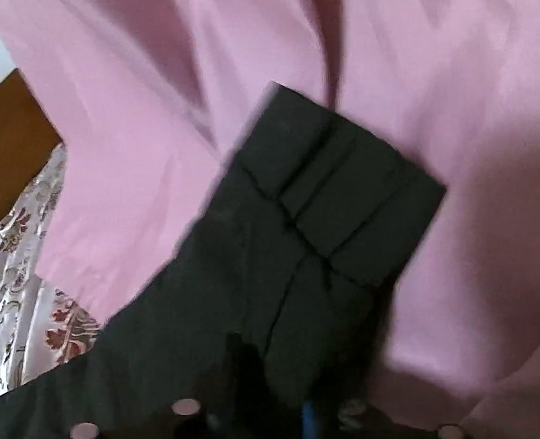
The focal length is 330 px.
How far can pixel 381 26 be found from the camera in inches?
4.60

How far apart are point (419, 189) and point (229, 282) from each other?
0.263 ft

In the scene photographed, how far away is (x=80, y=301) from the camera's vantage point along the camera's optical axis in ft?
0.967

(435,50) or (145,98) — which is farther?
(145,98)

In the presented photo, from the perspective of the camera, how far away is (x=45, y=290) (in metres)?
0.345

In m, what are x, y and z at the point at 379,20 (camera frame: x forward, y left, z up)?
(0.116, -0.045, 0.085)

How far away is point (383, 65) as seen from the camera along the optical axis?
0.395 feet

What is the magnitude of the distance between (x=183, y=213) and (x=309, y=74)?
14.5 centimetres

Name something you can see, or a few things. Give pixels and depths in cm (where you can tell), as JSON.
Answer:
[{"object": "jacket sleeve", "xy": [314, 228], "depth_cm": 12.2}, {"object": "pink sheet", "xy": [477, 53]}]

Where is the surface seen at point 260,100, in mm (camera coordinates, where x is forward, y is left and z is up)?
(174, 5, 65)

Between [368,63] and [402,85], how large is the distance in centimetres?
1.9

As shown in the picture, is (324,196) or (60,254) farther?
(60,254)

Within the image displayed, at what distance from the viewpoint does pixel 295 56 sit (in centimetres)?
14.8

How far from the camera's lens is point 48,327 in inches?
11.26

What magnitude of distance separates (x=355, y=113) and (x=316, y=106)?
0.054ft

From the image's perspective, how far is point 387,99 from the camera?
122 millimetres

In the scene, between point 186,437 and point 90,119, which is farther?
point 90,119

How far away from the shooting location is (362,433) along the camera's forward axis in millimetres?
63
